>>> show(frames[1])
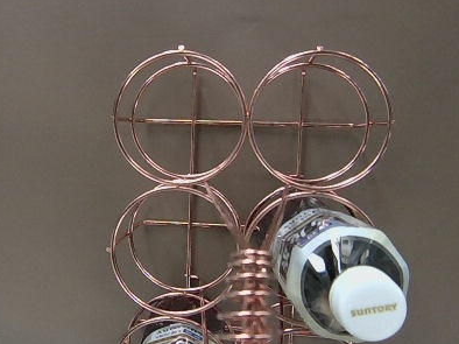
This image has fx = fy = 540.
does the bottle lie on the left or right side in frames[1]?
right
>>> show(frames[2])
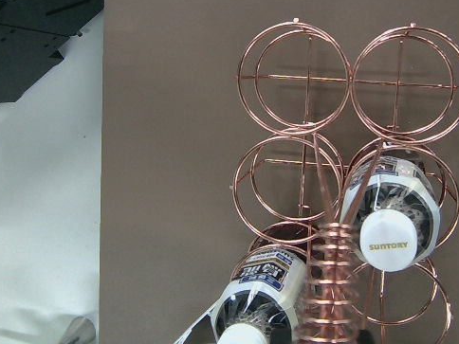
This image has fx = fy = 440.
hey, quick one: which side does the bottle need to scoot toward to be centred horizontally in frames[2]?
left
